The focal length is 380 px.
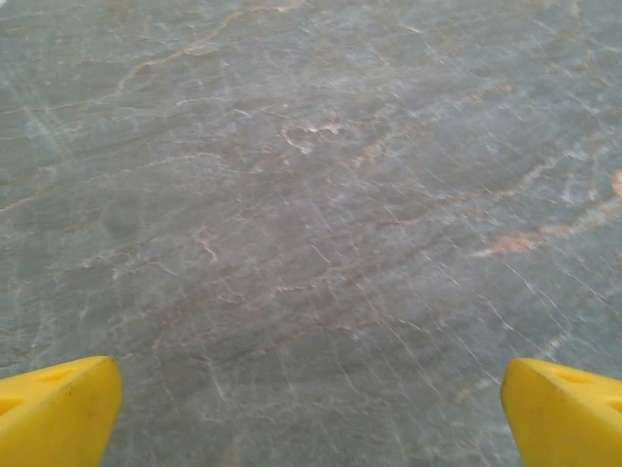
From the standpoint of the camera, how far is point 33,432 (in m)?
0.067

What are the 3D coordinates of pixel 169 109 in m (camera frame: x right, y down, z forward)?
(-0.094, -0.086, 0.262)

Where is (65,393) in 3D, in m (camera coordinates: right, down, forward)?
(-0.048, 0.032, 0.075)

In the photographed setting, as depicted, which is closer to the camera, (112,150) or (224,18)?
(112,150)

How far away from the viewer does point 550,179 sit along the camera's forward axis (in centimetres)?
21.2

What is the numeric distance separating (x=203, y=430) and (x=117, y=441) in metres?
0.033

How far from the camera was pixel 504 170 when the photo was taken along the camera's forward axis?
21.7cm

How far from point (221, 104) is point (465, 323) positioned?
20.5 cm

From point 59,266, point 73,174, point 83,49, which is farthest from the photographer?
point 83,49

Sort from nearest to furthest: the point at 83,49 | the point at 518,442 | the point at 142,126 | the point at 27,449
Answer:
the point at 27,449 < the point at 518,442 < the point at 142,126 < the point at 83,49

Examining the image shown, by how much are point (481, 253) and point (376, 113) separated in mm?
116

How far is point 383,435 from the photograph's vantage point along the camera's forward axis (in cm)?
14.3

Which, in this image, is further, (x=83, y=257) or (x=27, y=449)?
(x=83, y=257)

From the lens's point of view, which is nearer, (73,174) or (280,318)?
(280,318)

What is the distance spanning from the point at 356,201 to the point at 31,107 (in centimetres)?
24.3

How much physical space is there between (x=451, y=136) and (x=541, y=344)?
0.429 feet

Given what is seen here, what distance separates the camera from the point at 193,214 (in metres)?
0.208

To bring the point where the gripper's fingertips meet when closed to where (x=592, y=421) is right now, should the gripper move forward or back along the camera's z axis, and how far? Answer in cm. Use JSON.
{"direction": "back", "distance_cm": 2.8}

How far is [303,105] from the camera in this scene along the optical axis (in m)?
0.258

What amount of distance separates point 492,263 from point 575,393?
12.0 cm

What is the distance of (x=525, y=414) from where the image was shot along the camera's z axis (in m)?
0.086

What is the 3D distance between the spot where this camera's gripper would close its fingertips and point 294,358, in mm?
70

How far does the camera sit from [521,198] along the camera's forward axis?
0.205 metres

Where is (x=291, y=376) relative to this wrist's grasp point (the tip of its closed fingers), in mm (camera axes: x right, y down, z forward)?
(-7, 24, 64)

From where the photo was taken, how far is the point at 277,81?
0.275 m

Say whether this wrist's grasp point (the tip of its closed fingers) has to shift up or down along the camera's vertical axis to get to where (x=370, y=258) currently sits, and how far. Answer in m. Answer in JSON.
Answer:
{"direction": "up", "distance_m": 0.023}

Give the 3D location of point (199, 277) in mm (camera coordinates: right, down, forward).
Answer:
(-52, 21, 185)
